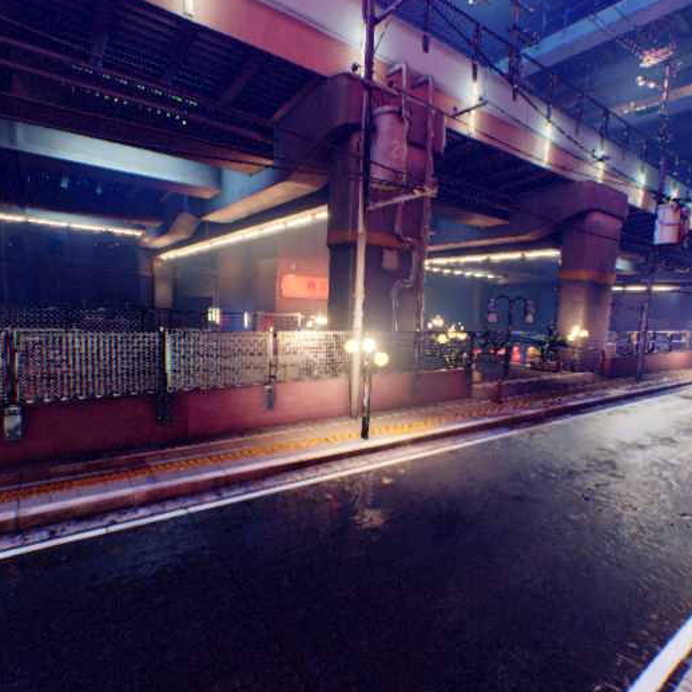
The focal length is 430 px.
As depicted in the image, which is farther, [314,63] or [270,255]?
[270,255]

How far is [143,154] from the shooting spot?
17.8 meters

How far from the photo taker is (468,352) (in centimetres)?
1369

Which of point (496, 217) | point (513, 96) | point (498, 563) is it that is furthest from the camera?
point (496, 217)

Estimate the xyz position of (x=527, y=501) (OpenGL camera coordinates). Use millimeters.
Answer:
(3026, -2590, -6976)

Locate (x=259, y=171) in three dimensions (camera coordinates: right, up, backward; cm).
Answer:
(-324, 663, -1651)

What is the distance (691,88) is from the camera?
120ft

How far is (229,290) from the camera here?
124 feet

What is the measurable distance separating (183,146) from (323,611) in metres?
14.4

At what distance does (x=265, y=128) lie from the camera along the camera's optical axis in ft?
49.2

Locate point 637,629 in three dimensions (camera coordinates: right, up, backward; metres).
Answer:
(2.94, -2.85, -4.15)

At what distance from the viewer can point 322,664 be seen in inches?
145

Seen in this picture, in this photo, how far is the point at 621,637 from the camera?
404 centimetres

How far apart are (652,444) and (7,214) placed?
3638cm

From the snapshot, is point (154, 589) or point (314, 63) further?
point (314, 63)

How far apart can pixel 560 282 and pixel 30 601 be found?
23092 mm

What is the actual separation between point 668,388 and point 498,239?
1115 centimetres

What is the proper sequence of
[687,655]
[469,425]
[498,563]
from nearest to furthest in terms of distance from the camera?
[687,655], [498,563], [469,425]

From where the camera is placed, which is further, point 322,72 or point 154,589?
point 322,72

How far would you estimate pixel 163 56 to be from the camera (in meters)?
12.0

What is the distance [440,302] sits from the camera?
247ft

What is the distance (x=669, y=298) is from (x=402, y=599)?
206 feet

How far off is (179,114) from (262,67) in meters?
2.85
